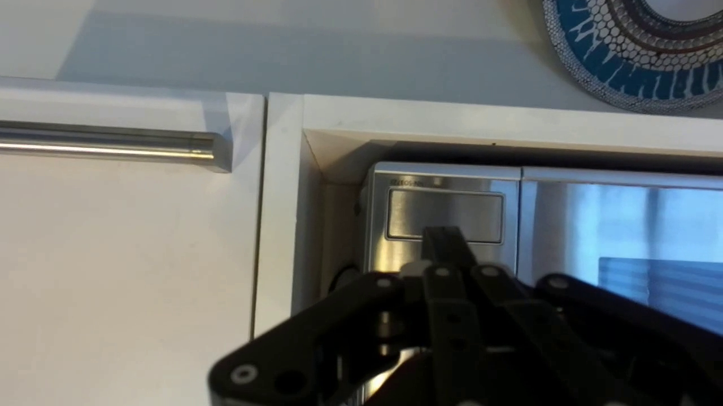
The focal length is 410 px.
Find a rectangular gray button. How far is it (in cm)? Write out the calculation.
Pixel: (426, 215)
Opposite edges: (387, 213), (502, 218)
Span in pixels = sqrt((502 - 387)**2 + (218 - 213)**2) = 115 px
True span ~ 6.6 cm
Distance from the camera = focal length * true span / span in pixels = 410 * 6.6 / 115 = 23.5 cm
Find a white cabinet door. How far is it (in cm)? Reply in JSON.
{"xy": [125, 248], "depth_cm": 22.2}
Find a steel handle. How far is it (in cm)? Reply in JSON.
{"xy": [114, 148], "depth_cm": 20.0}
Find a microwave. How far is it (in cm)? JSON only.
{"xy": [610, 238], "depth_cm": 24.0}
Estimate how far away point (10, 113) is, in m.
0.227
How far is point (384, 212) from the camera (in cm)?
24.0
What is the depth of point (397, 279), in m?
0.121
